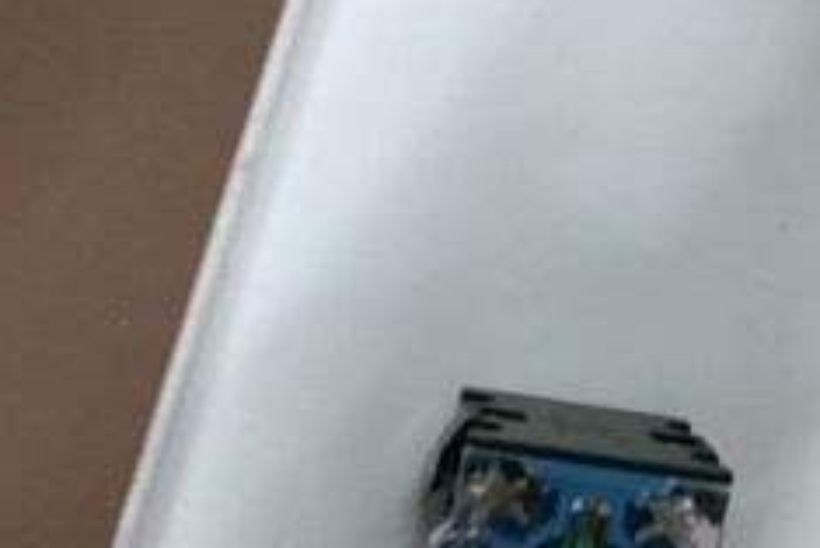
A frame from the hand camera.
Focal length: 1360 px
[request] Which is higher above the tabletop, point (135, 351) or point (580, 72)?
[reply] point (580, 72)
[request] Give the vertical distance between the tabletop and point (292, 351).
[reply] 22.4 centimetres
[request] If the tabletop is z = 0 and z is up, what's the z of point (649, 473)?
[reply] 23.1 centimetres
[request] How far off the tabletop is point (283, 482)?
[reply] 22.2 centimetres
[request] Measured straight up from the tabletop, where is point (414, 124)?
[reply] 22.3 centimetres
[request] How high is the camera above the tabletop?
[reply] 39.6 centimetres
